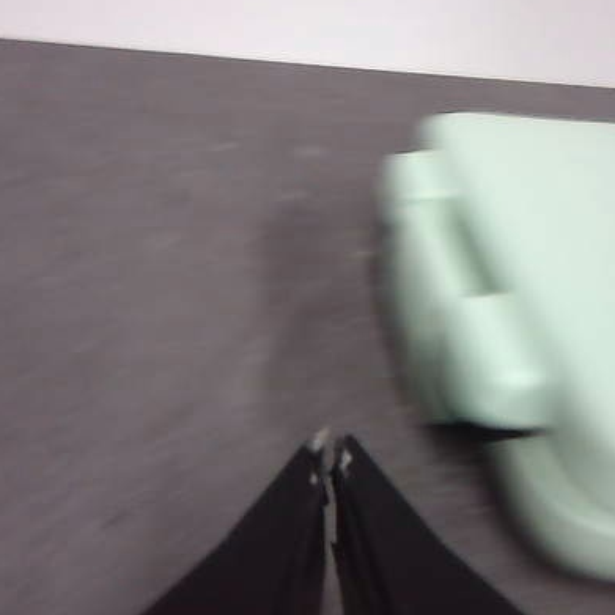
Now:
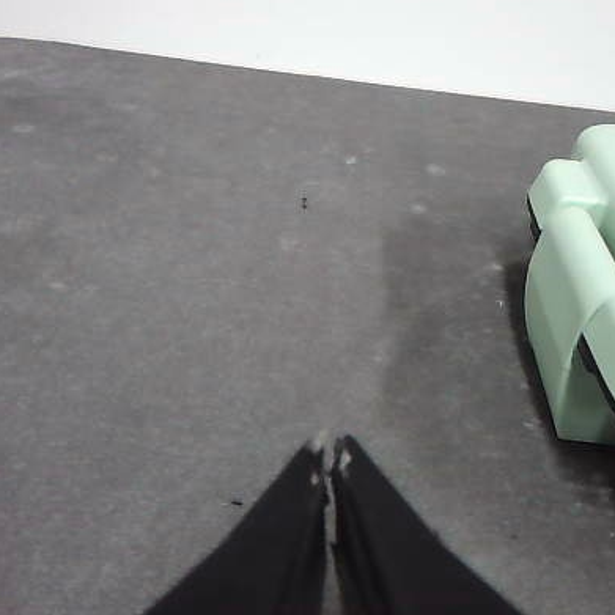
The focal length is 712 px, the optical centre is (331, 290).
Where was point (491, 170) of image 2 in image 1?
[360, 151]
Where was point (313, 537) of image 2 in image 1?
on the gripper
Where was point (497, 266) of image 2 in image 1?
[369, 251]
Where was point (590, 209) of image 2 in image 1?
[442, 203]
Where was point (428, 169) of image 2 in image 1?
[299, 152]
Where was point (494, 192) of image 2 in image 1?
[363, 174]
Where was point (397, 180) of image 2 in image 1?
[269, 166]
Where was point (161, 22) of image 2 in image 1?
[10, 2]
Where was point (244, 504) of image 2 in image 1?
[132, 519]
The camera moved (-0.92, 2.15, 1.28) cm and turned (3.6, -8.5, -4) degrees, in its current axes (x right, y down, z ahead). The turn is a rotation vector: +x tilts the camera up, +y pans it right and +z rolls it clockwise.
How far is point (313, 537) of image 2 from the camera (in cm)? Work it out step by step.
In image 1: it moves with the camera, so can't triangulate
Depth by eye ≈ 9.7 cm
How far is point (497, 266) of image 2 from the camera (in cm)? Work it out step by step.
In image 1: (369, 251)
Lens distortion: small
Without the rotation = (369, 251) rotated by (-3.6, 8.5, 4) degrees = (478, 302)
Parallax in y = 302 − 266 = 36 px
Pixels from centre = 302 − 290 = 12 px
Depth = (focal length × move down − pixels from centre × move ahead) ÷ parallax = (712 × 2.15 − 12 × 1.28) ÷ 36 = (1530.8 − 15.36) ÷ 36 = 1515.44 ÷ 36 = 42.1 cm
